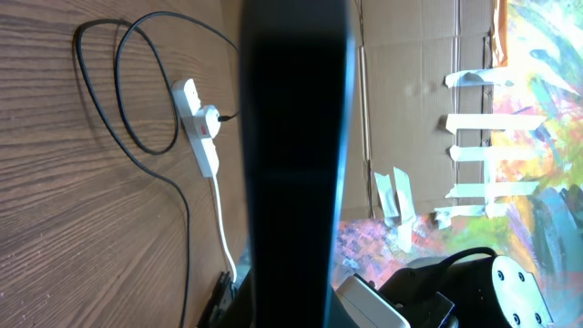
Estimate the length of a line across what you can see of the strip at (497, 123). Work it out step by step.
Actual size ≈ 32.7 cm
Endpoints: (446, 123), (540, 123)
Size in pixels = 540 - 446 = 94 px
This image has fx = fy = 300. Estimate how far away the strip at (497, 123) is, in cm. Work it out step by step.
Depth = focal length × actual size / size in pixels = 300 × 32.7 / 94 = 104.4 cm
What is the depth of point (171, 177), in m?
0.485
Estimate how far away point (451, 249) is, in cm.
113.8
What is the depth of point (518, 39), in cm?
95.0
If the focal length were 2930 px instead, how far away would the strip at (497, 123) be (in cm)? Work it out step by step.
Depth = focal length × actual size / size in pixels = 2930 × 32.7 / 94 = 1019.3 cm
